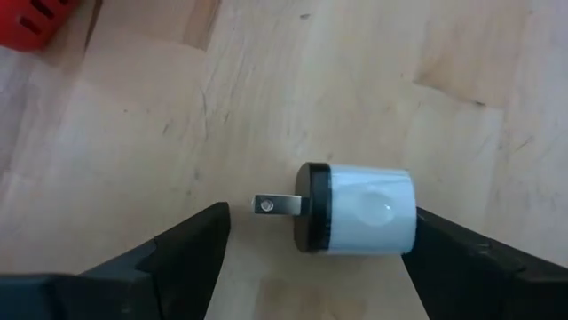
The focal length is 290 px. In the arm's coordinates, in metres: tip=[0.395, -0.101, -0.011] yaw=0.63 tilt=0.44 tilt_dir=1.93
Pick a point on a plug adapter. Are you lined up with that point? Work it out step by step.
Plug adapter: pixel (356, 220)
Where the gripper would land: (313, 212)
Gap right in the image ≈ 0.009 m
Gap up in the image ≈ 0.000 m
Image right, in the arm's axes = (cos(yaw), sin(yaw)) = (cos(0.63), sin(0.63)) = (0.808, 0.589)
Image up, in the arm's axes = (-sin(yaw), cos(yaw)) = (-0.589, 0.808)
Move = gap right · image right + gap up · image up = 0.009 · (0.808, 0.589) + 0.000 · (-0.589, 0.808) = (0.007, 0.005) m
Target = tip + move = (0.395, -0.101) + (0.007, 0.005) = (0.402, -0.096) m
Length of the move = √(0.007² + 0.005²) = 0.009 m
Lined up (within 0.02 m)? 0.009 < 0.02, so yes
